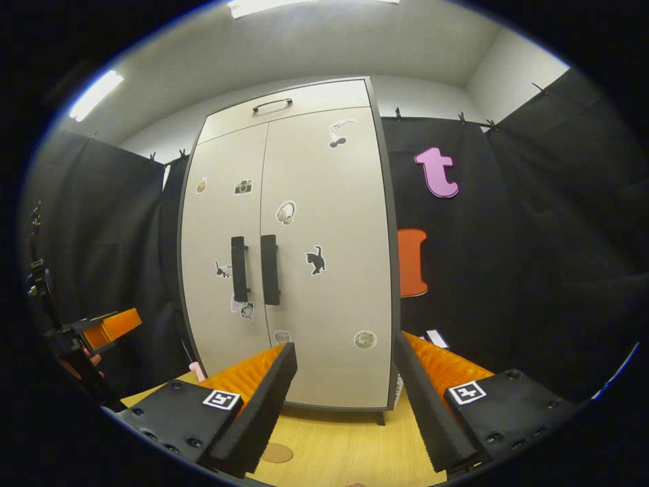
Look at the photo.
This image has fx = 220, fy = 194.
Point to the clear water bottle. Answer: Not in the image.
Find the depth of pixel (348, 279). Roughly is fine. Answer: 41cm.
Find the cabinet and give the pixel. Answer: (337, 304)
